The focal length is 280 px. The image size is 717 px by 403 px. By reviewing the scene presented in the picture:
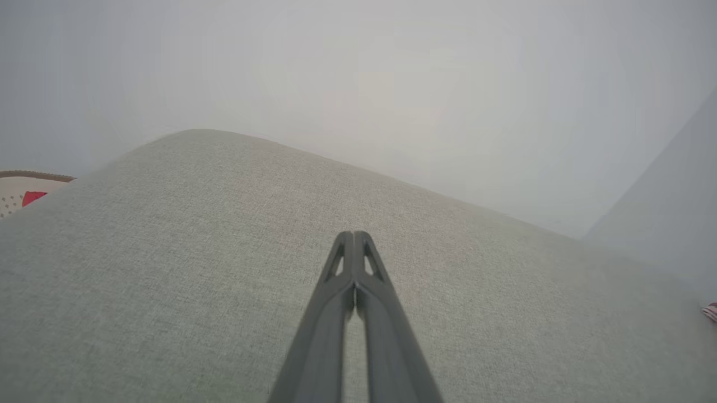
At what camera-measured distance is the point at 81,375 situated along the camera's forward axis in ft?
0.482

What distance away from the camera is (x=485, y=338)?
0.752 feet

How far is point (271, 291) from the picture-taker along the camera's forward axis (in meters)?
0.216

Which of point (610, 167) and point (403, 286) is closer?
point (403, 286)

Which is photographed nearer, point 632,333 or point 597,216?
point 632,333

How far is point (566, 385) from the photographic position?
0.213 m

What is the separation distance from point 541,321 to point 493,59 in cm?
49.4

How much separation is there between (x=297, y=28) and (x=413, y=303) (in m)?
0.546

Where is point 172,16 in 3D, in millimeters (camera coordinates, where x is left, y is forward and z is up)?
(378, 541, 358)

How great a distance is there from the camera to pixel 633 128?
599 millimetres

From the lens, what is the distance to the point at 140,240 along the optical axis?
224mm

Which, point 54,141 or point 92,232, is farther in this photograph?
point 54,141

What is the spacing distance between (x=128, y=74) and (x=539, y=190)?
1.028m

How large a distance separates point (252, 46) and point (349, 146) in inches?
11.45

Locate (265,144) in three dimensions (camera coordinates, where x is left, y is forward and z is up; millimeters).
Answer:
(153, 452, 78)

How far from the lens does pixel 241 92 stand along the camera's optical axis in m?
0.613

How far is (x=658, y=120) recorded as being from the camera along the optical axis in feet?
1.907

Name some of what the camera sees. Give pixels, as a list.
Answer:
- garment (711, 311)
